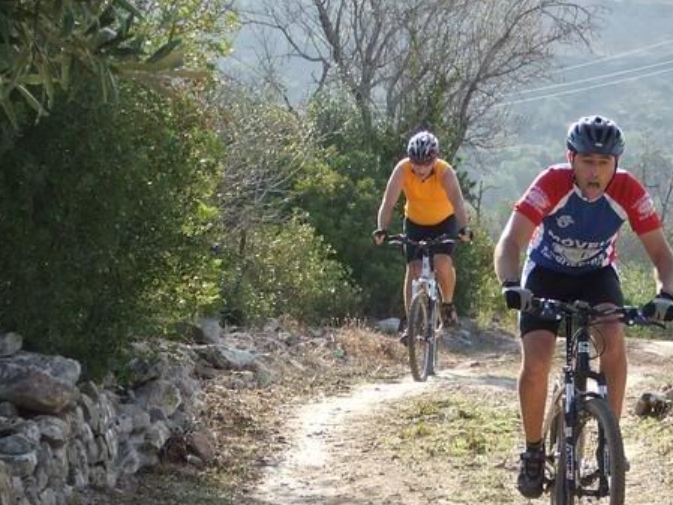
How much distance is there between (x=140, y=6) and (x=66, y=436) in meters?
4.91

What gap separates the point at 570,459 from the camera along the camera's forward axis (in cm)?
664

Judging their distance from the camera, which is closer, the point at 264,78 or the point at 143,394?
the point at 143,394

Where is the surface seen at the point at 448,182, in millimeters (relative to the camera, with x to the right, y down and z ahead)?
(1041, -652, 12707)

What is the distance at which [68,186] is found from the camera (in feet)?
26.7

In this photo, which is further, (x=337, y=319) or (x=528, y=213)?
(x=337, y=319)

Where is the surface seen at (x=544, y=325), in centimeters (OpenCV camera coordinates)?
(105, 37, 687)

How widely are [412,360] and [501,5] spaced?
18.4 meters

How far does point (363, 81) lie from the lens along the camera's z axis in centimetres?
3115

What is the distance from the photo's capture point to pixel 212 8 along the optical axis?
13906mm

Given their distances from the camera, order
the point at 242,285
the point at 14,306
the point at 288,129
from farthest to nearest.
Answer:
1. the point at 288,129
2. the point at 242,285
3. the point at 14,306

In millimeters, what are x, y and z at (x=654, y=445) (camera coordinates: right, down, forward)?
(2368, 1442, 10103)

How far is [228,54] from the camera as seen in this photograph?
1208 cm

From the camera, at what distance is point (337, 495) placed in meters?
8.79

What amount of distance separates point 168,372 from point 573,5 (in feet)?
73.1

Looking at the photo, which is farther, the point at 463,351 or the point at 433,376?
the point at 463,351

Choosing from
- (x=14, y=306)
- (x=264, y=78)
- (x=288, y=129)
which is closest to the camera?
(x=14, y=306)

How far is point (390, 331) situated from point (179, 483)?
11.9 metres

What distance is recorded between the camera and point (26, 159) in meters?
7.98

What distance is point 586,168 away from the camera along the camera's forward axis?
22.2ft

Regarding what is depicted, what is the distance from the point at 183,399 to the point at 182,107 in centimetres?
219

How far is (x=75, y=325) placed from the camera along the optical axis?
8.53 metres

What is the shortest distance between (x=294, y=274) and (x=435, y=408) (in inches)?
330
